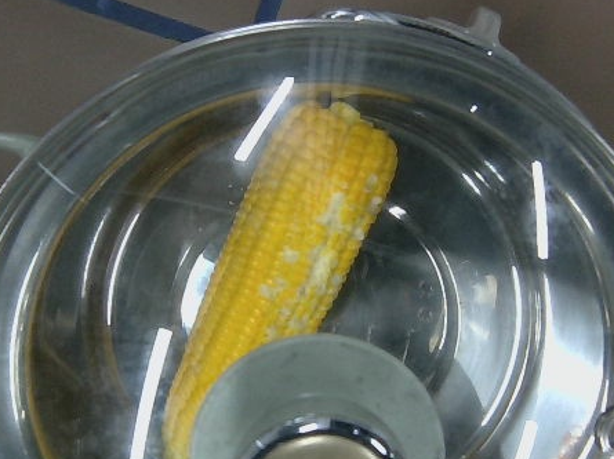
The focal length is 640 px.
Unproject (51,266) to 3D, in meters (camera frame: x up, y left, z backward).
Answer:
(-0.013, 0.089, -0.222)

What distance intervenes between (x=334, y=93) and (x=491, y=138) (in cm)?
5.7

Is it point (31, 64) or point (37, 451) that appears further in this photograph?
point (31, 64)

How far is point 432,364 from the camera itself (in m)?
0.301

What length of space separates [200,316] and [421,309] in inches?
4.21

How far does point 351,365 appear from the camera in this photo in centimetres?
16.7

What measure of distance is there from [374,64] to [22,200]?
0.122 m

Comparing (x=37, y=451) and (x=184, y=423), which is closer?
(x=37, y=451)

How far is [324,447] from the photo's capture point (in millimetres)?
145

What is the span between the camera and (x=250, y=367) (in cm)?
17.2

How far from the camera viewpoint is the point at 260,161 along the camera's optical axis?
0.240 meters

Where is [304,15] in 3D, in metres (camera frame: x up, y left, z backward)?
(0.106, 0.001, -0.320)

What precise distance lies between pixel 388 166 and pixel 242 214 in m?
0.059

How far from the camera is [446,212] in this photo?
26.9 cm

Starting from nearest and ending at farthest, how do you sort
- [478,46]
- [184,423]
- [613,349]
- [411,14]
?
[478,46] < [613,349] < [184,423] < [411,14]

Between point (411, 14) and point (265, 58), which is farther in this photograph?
point (411, 14)

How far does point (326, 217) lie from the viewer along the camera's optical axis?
23.9cm

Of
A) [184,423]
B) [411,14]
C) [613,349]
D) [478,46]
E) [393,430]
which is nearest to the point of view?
[393,430]

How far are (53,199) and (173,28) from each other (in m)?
0.142

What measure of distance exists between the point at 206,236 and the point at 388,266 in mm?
89

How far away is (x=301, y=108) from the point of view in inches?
8.98

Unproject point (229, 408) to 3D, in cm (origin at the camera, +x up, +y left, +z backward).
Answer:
(-4.8, 2.1, -16.9)

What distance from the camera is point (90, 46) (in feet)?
1.055
